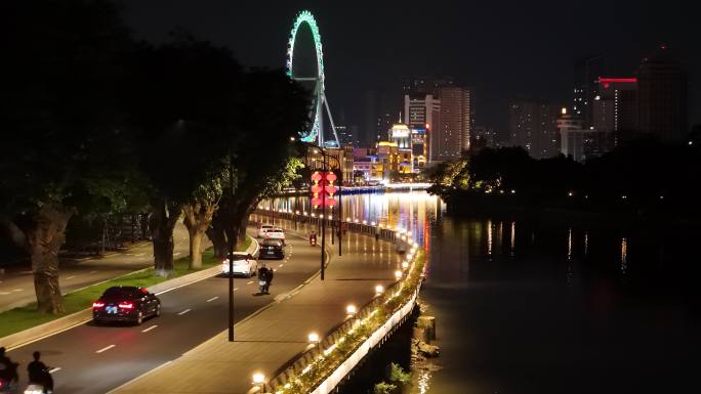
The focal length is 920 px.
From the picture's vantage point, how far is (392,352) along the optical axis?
115 ft

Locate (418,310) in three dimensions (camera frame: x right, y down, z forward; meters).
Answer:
(3.43, 5.73, 46.47)

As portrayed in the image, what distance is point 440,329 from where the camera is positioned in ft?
153

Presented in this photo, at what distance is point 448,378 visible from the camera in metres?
36.4

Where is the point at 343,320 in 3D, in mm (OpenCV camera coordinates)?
(-249, 4635, 34469)

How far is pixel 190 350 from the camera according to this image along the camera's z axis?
94.4 ft

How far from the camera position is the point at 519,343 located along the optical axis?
44.5 metres

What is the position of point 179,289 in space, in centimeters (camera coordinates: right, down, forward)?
(-871, 471, 4706)

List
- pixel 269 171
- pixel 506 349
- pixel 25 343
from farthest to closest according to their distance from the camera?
pixel 269 171
pixel 506 349
pixel 25 343

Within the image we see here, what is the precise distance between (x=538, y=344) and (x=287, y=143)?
90.3 feet

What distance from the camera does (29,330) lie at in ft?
102

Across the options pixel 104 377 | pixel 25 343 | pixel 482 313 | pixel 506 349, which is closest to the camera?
pixel 104 377

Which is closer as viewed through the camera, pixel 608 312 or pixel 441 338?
pixel 441 338

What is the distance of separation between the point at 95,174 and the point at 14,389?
1470 centimetres

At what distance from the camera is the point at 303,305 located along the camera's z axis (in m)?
39.7

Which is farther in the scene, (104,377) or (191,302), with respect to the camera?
(191,302)

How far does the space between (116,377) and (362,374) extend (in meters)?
8.12

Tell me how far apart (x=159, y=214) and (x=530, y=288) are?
28.7 m

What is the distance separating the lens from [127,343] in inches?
1196

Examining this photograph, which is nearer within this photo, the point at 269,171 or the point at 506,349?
the point at 506,349

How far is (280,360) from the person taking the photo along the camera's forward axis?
88.3ft

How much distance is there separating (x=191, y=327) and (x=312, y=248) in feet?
143

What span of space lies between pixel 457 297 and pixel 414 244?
509 inches
